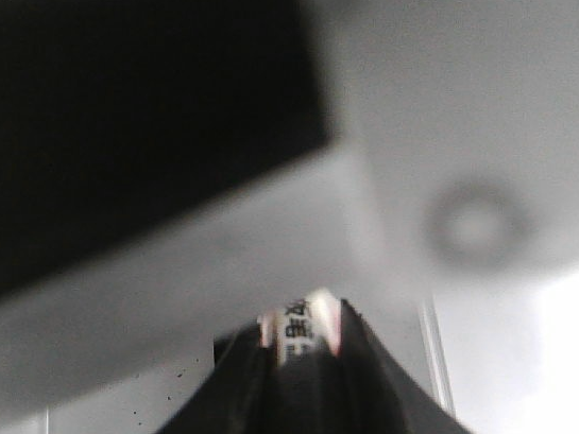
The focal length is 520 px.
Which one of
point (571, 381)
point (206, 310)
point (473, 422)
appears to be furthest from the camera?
point (473, 422)

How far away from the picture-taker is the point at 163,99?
0.374 feet

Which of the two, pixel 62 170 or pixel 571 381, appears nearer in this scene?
pixel 62 170

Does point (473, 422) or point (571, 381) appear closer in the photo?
point (571, 381)

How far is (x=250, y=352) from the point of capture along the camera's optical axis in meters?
0.10

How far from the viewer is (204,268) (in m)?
0.15

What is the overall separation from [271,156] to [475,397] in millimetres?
322

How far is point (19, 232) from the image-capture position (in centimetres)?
12.5

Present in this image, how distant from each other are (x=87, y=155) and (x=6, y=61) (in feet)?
0.10

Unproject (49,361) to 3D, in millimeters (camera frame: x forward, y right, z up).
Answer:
(173, -78, -47)

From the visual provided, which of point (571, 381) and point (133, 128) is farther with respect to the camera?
point (571, 381)

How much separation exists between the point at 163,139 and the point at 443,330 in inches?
13.49

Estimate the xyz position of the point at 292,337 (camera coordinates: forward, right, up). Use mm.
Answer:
(105, 1, -24)

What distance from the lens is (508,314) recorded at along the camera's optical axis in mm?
346

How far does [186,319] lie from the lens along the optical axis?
0.552 ft

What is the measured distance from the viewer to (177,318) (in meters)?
0.17

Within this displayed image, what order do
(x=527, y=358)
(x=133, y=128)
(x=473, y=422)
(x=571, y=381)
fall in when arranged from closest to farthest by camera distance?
(x=133, y=128) → (x=571, y=381) → (x=527, y=358) → (x=473, y=422)

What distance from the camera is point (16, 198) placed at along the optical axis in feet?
0.40

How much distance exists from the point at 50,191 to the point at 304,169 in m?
0.06

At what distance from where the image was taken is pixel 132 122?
106 millimetres

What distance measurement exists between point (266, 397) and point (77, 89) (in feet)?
0.26

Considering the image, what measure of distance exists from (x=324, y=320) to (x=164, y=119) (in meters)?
0.05

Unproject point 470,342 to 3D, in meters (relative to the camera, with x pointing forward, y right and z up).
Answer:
(0.375, 0.130, -0.090)
